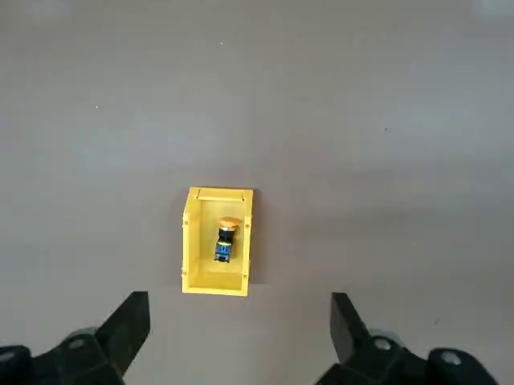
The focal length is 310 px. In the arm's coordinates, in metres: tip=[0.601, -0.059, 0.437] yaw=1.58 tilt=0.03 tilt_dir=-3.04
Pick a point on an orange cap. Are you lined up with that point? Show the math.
Orange cap: at (229, 222)
Going straight down, the gripper lands at: (258, 200)
Error right in the image ≈ -0.053 m
Error up in the image ≈ -0.038 m
Image right, in the arm's axes = (cos(yaw), sin(yaw)) = (cos(1.58), sin(1.58)) = (-0.009, 1.000)
Image up, in the arm's axes = (-sin(yaw), cos(yaw)) = (-1.000, -0.009)
Move = error right · image right + error up · image up = -0.053 · (-0.009, 1.000) + (-0.038) · (-1.000, -0.009) = (0.038, -0.053) m
Target = tip + move = (0.601, -0.059) + (0.038, -0.053) = (0.639, -0.112) m
Distance to move = √(0.038² + (-0.053)²) = 0.065 m
Lined up (within 0.02 m)? 0.065 ≥ 0.02, so no
